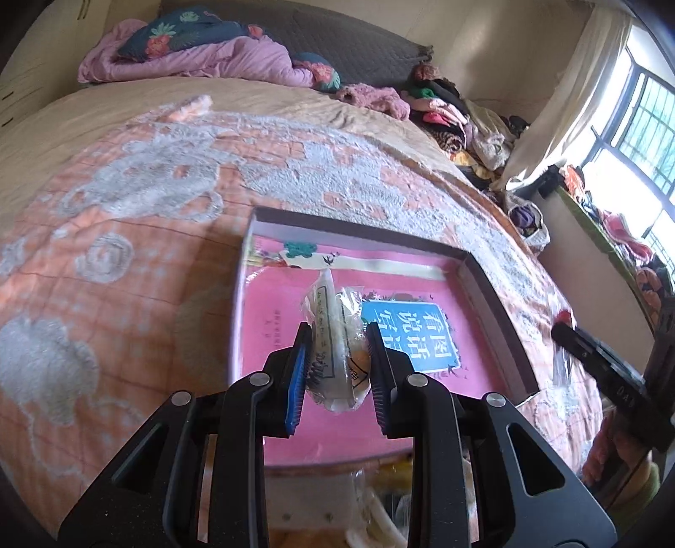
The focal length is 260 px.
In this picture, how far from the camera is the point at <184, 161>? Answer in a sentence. The point at <184, 161> has a depth from the camera of 32.2 centimeters.
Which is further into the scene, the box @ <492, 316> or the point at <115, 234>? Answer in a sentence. Seen from the camera, of the box @ <492, 316> and the point at <115, 234> the further one is the box @ <492, 316>.
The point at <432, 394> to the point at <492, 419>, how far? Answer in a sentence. The direct distance between the point at <432, 394> and the point at <492, 419> works out to 2.0 centimeters.
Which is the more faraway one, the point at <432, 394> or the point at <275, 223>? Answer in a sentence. Of the point at <432, 394> and the point at <275, 223>, the camera is farther from the point at <275, 223>.
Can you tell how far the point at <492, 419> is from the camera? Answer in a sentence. The distance from the camera to the point at <492, 419> is 5.2 centimeters.
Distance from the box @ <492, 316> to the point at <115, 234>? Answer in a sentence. Measured point to point, the point at <115, 234> and the box @ <492, 316> are 45.1 centimeters apart.
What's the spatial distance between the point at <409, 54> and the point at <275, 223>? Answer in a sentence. The segment joining the point at <409, 54> and the point at <275, 223> has a length of 200.2 centimeters.
